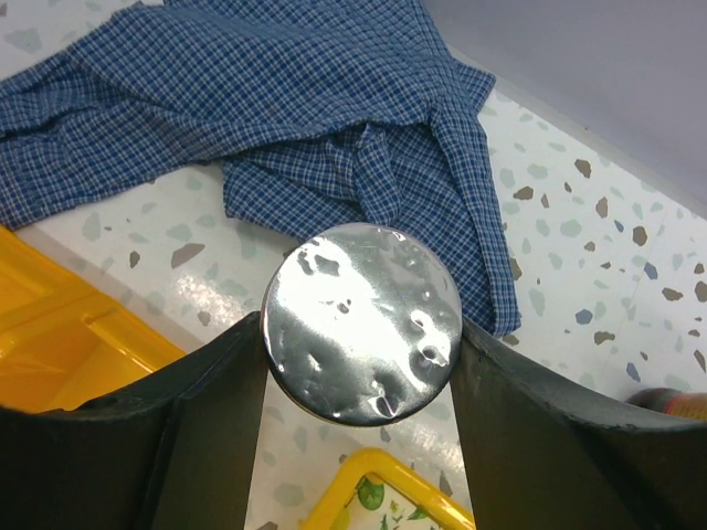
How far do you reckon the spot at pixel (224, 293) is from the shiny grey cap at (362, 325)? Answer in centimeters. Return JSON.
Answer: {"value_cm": 22.2}
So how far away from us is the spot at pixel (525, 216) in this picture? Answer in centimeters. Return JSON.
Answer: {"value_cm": 36.9}
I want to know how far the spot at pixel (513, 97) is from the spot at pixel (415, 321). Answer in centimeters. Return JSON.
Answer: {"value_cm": 36.3}
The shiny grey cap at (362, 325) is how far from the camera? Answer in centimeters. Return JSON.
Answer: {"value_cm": 11.8}
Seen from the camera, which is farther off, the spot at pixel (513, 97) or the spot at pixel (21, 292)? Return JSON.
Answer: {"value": "spot at pixel (513, 97)"}
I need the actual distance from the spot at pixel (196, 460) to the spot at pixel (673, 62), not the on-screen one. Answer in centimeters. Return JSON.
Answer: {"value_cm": 42.6}
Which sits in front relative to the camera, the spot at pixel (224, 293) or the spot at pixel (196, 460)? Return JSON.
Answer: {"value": "spot at pixel (196, 460)"}
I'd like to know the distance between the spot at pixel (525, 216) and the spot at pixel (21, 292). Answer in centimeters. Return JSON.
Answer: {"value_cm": 36.6}
